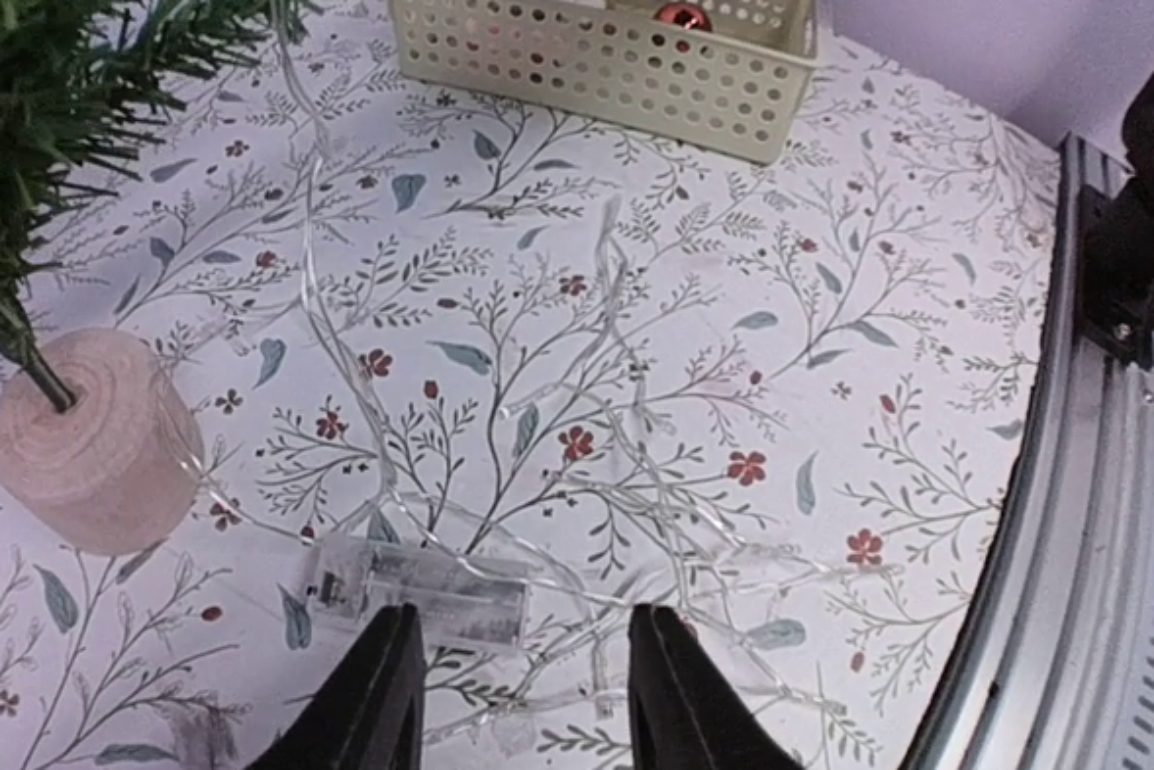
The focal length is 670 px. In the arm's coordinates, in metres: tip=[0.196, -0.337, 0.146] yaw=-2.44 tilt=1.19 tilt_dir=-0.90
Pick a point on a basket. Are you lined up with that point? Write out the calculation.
Basket: pixel (723, 89)
Spot straight below the gripper: (499, 724)
Offset right in the picture ≈ 0.124 m
Offset up in the picture ≈ 0.319 m
Picture right, in the arm's axes = (cos(yaw), sin(yaw)) = (cos(-2.44), sin(-2.44)) = (-0.764, -0.645)
Picture up, in the arm's axes = (-sin(yaw), cos(yaw)) = (0.645, -0.764)
Move = offset right × picture right + offset up × picture up = 0.124 × (-0.764, -0.645) + 0.319 × (0.645, -0.764) = (0.111, -0.324) m
Target = tip + move = (0.196, -0.337) + (0.111, -0.324) = (0.307, -0.661) m
Distance to move = √(0.111² + (-0.324)²) = 0.342 m
Lined up (within 0.02 m)? 0.342 ≥ 0.02, so no
